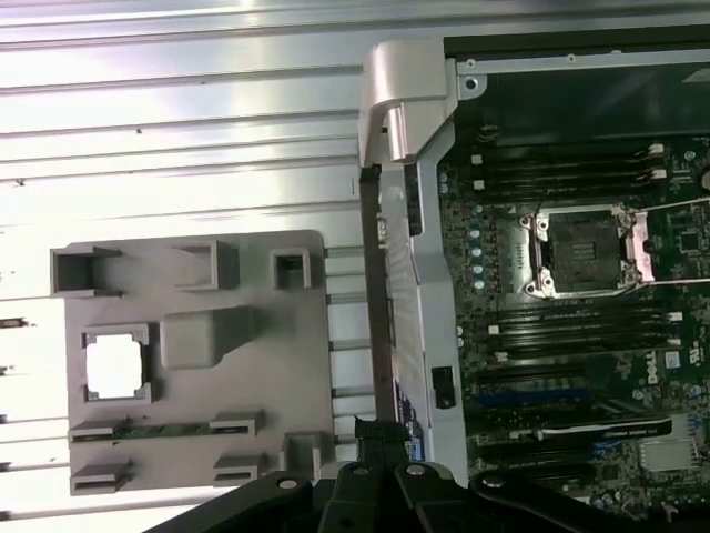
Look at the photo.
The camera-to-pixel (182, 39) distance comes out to 38 cm.
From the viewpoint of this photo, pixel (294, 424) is 36 cm away.
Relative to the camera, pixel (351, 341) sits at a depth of 37 cm.
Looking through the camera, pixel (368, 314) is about 36 cm away.
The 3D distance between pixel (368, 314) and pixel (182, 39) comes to 29 cm.
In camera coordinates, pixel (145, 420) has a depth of 36 cm.
